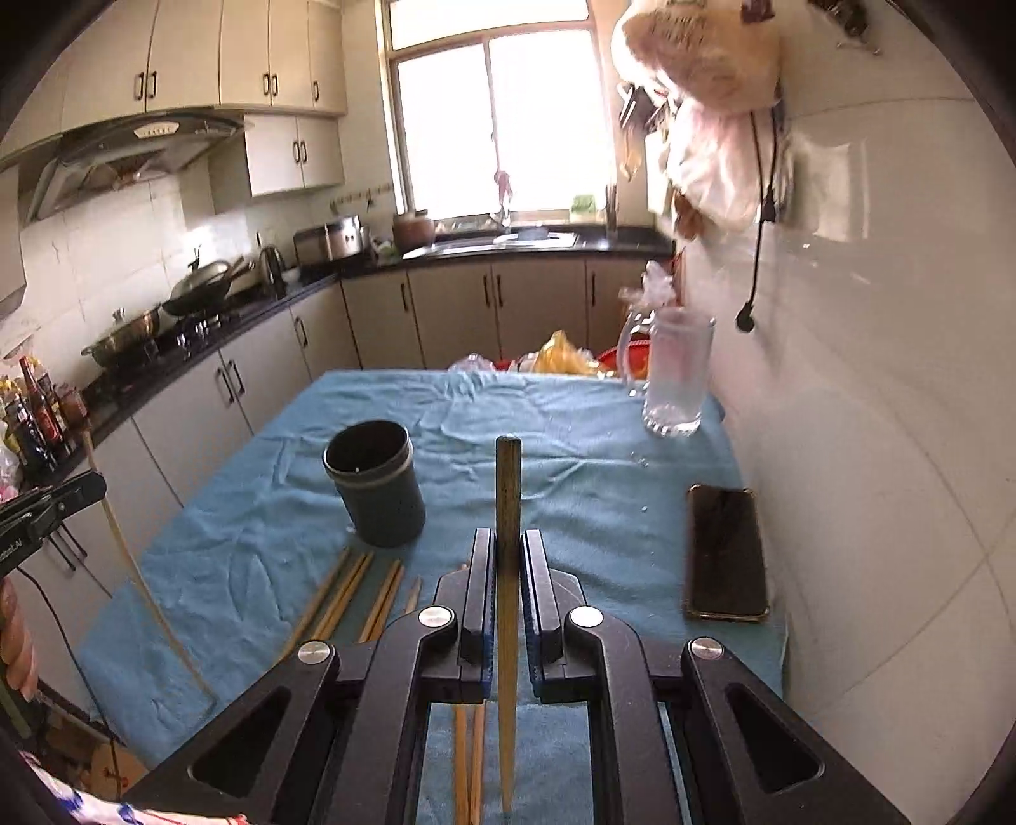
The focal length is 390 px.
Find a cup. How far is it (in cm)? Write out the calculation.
Pixel: (354, 459)
Endpoints: (358, 423), (397, 546)
Apparent size = √((397 - 358)² + (546 - 423)²) = 129 px
Real size ≈ 12.5 cm
Depth = focal length · real size / apparent size = 390 · 12.5 / 129 = 37.8 cm
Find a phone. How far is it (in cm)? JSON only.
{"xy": [724, 586], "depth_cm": 27.9}
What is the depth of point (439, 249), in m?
1.620
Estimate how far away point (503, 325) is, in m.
1.559
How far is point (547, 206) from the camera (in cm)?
177.5
